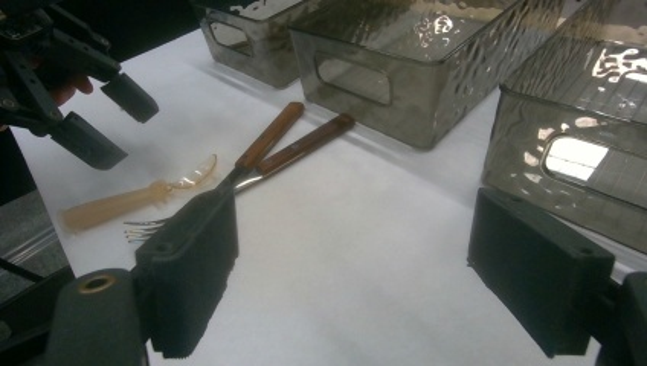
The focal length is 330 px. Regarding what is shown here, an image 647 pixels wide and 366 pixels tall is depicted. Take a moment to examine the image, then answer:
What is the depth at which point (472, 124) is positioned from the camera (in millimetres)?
283

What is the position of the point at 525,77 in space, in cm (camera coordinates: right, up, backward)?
(12.8, 6.7, -20.7)

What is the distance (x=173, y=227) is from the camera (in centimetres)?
7.5

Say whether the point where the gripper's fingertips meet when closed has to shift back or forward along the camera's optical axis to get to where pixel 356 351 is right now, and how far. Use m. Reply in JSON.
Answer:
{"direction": "forward", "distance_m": 0.059}

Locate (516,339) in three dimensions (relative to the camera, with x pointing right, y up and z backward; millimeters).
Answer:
(97, -78, -164)

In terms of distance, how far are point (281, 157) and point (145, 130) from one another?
177 mm

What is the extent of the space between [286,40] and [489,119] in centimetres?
21.2

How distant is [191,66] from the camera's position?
447 mm

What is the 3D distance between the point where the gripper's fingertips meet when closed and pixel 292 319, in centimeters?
10.7

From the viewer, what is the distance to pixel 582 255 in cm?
6.3

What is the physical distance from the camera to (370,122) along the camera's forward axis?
11.44 inches

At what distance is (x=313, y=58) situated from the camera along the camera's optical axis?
29.3cm

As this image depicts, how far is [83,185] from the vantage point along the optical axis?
30.2cm

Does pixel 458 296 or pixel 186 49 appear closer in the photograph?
pixel 458 296

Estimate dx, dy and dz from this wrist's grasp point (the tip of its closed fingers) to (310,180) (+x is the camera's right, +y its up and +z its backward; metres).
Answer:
(-0.019, 0.008, -0.151)

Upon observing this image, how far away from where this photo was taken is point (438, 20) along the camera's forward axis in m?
0.43

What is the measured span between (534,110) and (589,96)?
0.17 meters

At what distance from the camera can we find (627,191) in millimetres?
171

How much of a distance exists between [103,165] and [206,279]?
205mm

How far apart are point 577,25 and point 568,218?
153 millimetres

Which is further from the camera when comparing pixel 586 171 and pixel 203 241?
pixel 586 171

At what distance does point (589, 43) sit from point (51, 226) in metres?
1.53

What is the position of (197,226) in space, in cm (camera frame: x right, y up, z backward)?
(-2.9, -1.0, -7.6)

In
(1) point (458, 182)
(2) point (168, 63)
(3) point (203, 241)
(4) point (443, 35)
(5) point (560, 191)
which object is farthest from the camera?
(2) point (168, 63)

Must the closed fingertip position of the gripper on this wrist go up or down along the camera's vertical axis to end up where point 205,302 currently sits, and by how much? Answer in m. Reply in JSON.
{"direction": "down", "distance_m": 0.022}

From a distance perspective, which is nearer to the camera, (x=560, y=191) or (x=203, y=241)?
(x=203, y=241)

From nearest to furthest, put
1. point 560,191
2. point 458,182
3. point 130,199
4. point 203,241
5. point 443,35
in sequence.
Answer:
point 203,241 < point 560,191 < point 458,182 < point 130,199 < point 443,35
